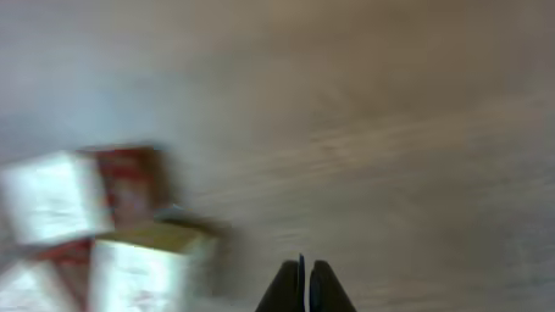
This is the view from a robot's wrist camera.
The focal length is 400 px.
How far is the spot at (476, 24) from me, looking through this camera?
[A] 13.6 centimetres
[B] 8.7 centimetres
A
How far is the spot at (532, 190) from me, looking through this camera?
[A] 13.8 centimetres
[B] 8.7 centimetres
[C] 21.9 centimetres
A
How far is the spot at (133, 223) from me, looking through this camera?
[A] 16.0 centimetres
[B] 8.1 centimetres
A
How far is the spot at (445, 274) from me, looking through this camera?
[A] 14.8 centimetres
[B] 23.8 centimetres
A
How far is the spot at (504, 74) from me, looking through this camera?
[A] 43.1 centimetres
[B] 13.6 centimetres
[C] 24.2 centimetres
B
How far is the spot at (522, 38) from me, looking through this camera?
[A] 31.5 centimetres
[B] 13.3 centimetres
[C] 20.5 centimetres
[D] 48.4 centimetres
B
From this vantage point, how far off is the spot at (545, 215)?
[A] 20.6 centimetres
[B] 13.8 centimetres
B
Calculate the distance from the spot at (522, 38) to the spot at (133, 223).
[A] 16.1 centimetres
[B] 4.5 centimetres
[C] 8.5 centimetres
A
